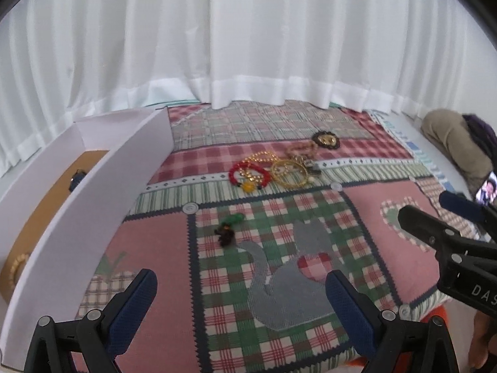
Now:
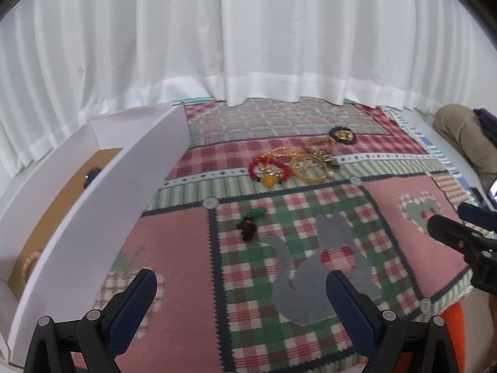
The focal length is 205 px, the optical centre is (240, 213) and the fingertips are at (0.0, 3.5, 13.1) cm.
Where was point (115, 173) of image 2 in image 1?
[101, 175]
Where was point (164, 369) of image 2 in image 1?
[147, 370]
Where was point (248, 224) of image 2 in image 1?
[226, 230]
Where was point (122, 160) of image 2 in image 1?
[108, 162]
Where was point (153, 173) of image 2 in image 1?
[136, 176]
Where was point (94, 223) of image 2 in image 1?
[78, 228]
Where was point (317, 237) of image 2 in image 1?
[294, 243]
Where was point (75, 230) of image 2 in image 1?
[61, 234]
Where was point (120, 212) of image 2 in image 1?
[103, 217]
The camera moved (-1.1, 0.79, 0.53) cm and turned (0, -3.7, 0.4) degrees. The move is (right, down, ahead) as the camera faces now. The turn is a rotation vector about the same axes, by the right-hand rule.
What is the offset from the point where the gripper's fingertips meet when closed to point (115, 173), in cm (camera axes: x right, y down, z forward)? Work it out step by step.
Same point in image 1: (101, 175)
Lens distortion: too large to triangulate
Depth ~ 22.1 cm
Right of the camera ~ -15.7 cm
Down from the camera ~ -5.1 cm
From the fingertips = (right, down, depth) - fingertips = (-15.7, -5.1, 22.1) - (0.0, 3.5, 13.1) = (-15.7, -8.6, 9.0) cm
Between the fingers? no
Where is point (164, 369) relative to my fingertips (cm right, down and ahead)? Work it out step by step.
Same point in image 1: (147, 370)
Lens distortion: too large to triangulate
Depth ~ 15.2 cm
Right of the camera ~ -7.6 cm
Down from the camera ~ 15.7 cm
From the fingertips = (right, down, depth) - fingertips = (-7.6, 15.7, 15.2) - (0.0, 3.5, 13.1) = (-7.6, 12.2, 2.1) cm
Between the fingers? no
